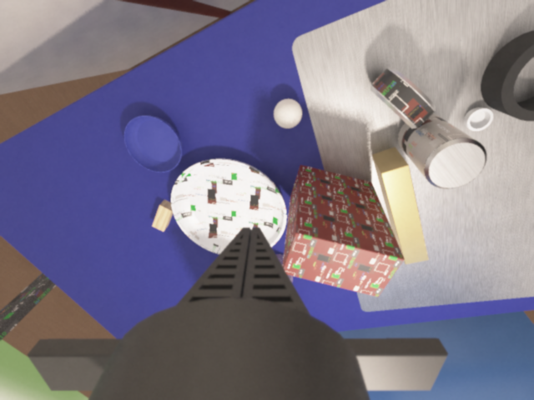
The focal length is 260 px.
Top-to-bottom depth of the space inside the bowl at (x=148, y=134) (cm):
2 centimetres
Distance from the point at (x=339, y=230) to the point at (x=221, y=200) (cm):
27 centimetres
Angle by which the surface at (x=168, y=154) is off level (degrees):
0 degrees
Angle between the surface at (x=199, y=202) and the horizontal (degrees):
0 degrees
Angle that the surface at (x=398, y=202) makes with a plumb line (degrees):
90 degrees
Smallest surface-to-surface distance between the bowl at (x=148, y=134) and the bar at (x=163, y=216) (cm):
8 centimetres
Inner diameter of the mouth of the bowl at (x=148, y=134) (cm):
10 centimetres
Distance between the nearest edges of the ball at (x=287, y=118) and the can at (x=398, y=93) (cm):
10 centimetres
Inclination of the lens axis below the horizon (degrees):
57 degrees
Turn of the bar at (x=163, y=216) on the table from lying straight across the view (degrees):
62 degrees
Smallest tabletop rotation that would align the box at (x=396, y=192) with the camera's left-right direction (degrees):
65 degrees
